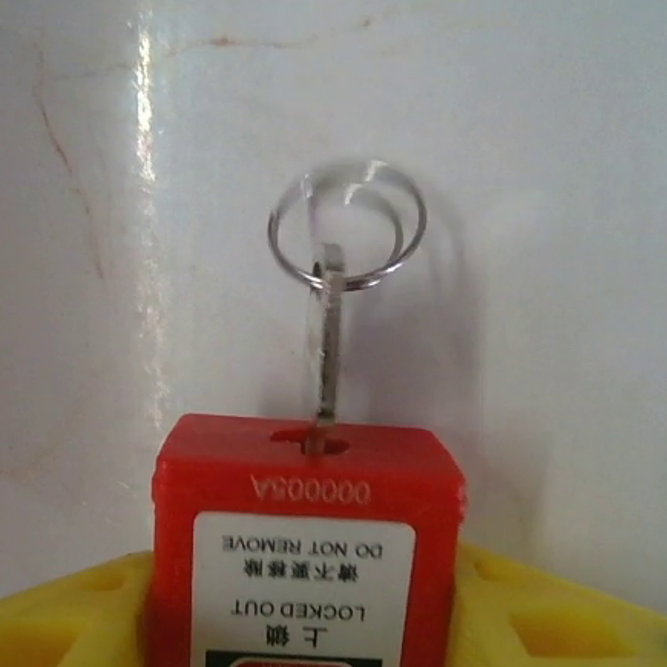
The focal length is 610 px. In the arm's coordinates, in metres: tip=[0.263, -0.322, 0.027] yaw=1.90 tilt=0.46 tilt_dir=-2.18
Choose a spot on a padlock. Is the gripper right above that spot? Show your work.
Padlock: pixel (301, 591)
Going straight down, the gripper lands at: (296, 580)
Gap right in the picture ≈ 0.006 m
Gap up in the picture ≈ 0.008 m
Picture right, in the arm's axes = (cos(yaw), sin(yaw)) = (cos(1.90), sin(1.90)) = (-0.323, 0.946)
Picture up, in the arm's axes = (-sin(yaw), cos(yaw)) = (-0.946, -0.323)
Move = gap right * picture right + gap up * picture up = 0.006 * (-0.323, 0.946) + 0.008 * (-0.946, -0.323) = (-0.010, 0.003) m
Target = tip + move = (0.263, -0.322) + (-0.010, 0.003) = (0.253, -0.319) m
Length of the move = sqrt((-0.010)^2 + 0.003^2) = 0.010 m
Lined up (within 0.02 m)? 0.010 < 0.02, so yes
